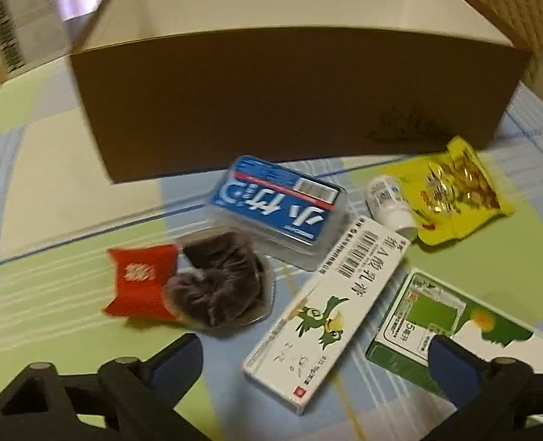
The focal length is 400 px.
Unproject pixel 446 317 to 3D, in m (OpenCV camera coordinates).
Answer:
(0.097, 0.054, 0.200)

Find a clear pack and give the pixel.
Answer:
(220,285)

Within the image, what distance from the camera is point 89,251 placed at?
0.873 feet

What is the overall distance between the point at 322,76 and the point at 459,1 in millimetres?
211

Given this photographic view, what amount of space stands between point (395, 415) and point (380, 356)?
3.7cm

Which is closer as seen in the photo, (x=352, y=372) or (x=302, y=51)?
(x=352, y=372)

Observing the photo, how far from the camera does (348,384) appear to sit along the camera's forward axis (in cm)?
20.9

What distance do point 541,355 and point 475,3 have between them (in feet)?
1.048

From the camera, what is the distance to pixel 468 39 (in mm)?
233

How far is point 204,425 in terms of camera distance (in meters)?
0.195

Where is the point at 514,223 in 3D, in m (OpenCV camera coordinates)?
(0.198, 0.000, 0.282)

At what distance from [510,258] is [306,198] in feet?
0.539

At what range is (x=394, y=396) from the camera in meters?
0.202

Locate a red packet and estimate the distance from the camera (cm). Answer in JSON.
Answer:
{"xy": [141, 282], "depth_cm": 22.3}

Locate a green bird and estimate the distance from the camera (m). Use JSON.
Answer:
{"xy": [321, 324], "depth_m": 0.205}

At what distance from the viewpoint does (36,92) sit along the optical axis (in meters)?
0.393

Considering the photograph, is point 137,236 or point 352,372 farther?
point 137,236

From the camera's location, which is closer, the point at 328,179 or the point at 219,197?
the point at 219,197

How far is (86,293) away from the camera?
246mm

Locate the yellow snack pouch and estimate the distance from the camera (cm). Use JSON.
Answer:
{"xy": [454, 195], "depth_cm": 27.9}

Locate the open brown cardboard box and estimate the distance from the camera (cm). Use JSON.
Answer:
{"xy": [295, 91], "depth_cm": 26.0}

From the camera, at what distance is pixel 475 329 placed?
19.4 centimetres
